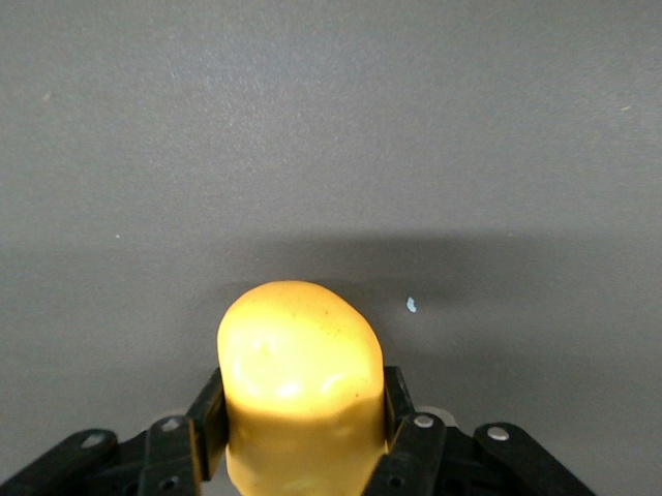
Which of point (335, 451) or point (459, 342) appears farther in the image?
point (459, 342)

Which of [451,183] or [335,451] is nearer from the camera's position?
[335,451]

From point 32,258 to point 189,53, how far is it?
0.359ft

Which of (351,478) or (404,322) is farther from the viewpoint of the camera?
(404,322)

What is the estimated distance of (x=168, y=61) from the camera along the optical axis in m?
0.158

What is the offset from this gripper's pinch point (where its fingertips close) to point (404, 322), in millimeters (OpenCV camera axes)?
(41, -31, 11)

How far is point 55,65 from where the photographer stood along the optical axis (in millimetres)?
158

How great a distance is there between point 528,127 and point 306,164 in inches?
3.62

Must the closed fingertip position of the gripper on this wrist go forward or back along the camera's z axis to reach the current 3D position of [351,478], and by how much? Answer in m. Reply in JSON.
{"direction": "back", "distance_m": 0.033}

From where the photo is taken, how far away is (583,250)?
0.171 m

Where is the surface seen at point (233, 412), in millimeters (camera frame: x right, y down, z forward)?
(-34, 53, 133)

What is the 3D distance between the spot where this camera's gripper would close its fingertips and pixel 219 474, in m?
0.063

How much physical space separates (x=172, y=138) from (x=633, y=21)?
7.46 inches

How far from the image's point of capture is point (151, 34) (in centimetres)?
15.7

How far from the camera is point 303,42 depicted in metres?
0.158

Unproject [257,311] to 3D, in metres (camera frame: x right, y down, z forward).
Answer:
(-0.026, 0.020, 0.136)

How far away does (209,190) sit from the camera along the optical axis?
0.166m

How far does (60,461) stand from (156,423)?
2.4 cm

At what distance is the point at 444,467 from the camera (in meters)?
0.102

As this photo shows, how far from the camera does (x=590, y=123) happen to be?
0.163 metres

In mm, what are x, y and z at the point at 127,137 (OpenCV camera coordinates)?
(-84, -47, 162)

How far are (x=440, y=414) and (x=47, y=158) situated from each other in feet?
0.653

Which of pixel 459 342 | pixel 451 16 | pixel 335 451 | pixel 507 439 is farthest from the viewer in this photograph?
pixel 459 342

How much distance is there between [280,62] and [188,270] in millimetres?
93

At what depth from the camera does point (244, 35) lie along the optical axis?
15.7 cm

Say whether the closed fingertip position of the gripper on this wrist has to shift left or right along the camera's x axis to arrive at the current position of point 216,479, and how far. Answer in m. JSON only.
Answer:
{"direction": "left", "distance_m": 0.045}

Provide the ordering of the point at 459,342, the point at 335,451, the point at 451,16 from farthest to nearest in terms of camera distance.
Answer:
the point at 459,342
the point at 451,16
the point at 335,451
